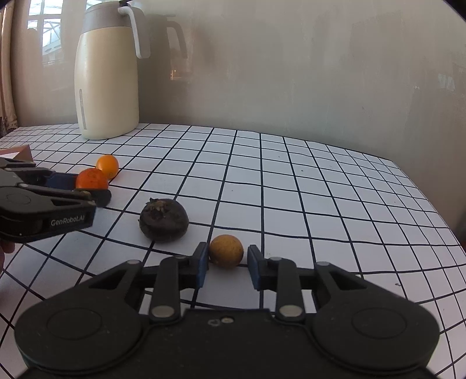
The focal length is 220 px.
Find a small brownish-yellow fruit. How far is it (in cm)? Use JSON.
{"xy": [225, 247], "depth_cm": 13.9}
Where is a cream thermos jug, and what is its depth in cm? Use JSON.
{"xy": [115, 32], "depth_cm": 25.8}
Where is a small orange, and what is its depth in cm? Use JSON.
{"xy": [107, 162], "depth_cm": 24.0}
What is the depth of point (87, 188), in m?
0.181
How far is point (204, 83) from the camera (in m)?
0.412
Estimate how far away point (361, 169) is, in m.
0.344
